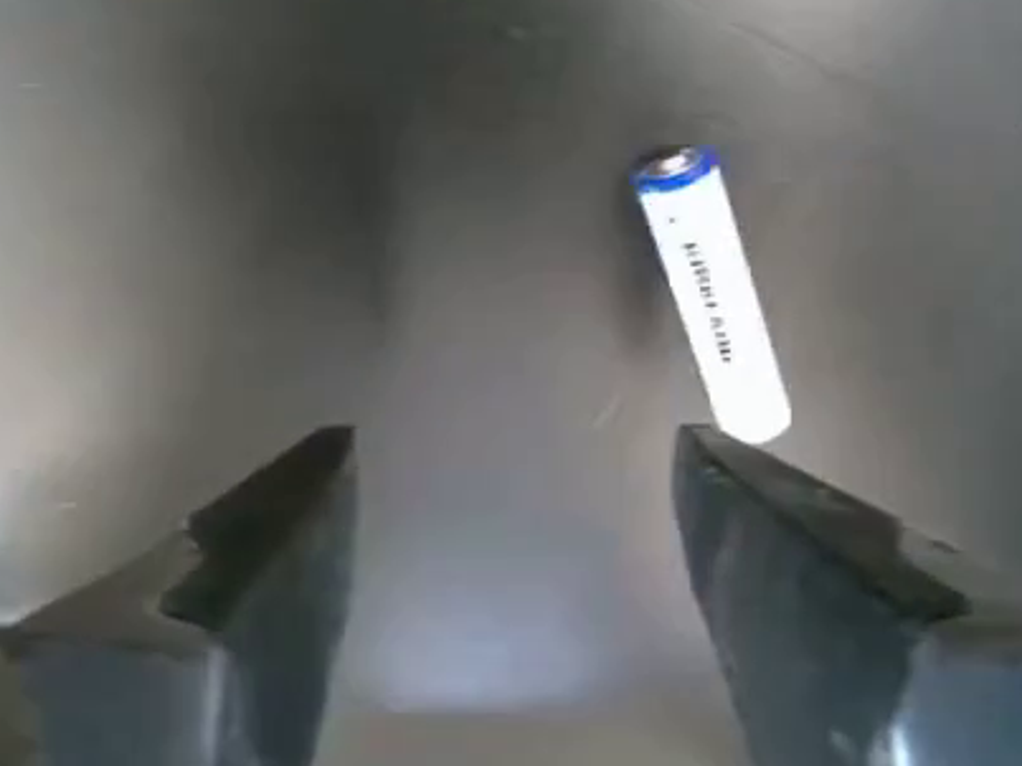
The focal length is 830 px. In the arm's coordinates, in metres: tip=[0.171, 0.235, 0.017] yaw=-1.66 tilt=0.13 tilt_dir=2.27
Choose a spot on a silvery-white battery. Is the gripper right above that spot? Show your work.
Silvery-white battery: at (683, 194)
Spot straight below the gripper: (508, 395)
Gap right in the picture: about 0.021 m
Gap up in the picture: about 0.033 m
Picture right, in the arm's axes = (cos(yaw), sin(yaw)) = (cos(-1.66), sin(-1.66)) = (-0.089, -0.996)
Picture up, in the arm's axes = (-sin(yaw), cos(yaw)) = (0.996, -0.089)
Move = gap right * picture right + gap up * picture up = 0.021 * (-0.089, -0.996) + 0.033 * (0.996, -0.089) = (0.031, -0.024) m
New position = tip + move = (0.171, 0.235) + (0.031, -0.024) = (0.202, 0.211) m
Length of the move = sqrt(0.031^2 + (-0.024)^2) = 0.039 m
Lined up (within 0.02 m)? 0.039 >= 0.02, so no
